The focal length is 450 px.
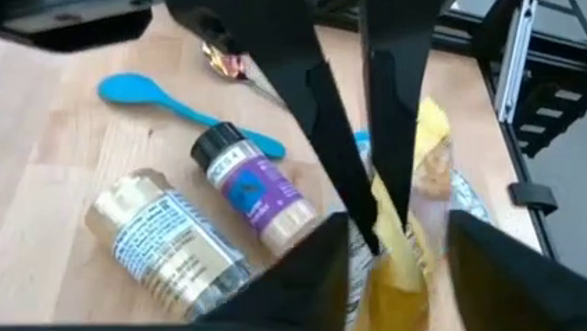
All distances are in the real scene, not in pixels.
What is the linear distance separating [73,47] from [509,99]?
50.5cm

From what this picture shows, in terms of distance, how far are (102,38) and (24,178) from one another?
0.831 ft

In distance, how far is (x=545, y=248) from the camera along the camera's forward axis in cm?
43.5

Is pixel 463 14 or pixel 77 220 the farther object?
pixel 463 14

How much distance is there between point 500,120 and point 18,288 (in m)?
0.50

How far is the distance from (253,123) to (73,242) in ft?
0.59

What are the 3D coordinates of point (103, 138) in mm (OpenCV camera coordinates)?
(-155, -23, 395)

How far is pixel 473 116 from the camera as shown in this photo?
52.0cm

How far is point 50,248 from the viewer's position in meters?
0.34

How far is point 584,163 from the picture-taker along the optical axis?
179.1 cm

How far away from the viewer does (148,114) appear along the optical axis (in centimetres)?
41.7

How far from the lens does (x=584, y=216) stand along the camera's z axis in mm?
1625

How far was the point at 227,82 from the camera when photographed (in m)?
0.46

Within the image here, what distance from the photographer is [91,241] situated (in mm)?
348

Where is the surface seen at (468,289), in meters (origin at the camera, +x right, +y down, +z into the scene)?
(0.035, 0.025, 0.087)

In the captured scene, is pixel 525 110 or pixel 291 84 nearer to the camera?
pixel 291 84

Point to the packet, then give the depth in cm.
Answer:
(394,288), 10.7 cm

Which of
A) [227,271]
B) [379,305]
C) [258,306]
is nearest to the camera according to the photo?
[258,306]
